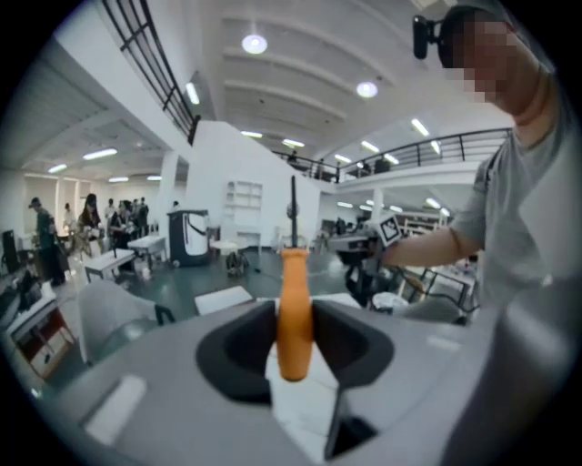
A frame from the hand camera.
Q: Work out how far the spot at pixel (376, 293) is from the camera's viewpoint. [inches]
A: 46.0 in
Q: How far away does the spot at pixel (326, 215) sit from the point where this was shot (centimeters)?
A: 732.2 cm
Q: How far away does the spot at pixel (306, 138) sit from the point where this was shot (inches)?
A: 274.4 in
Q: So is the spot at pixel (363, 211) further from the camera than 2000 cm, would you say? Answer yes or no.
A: no
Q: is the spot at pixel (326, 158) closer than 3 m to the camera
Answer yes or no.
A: no
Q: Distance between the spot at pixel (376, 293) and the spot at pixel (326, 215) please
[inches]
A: 253.5 in
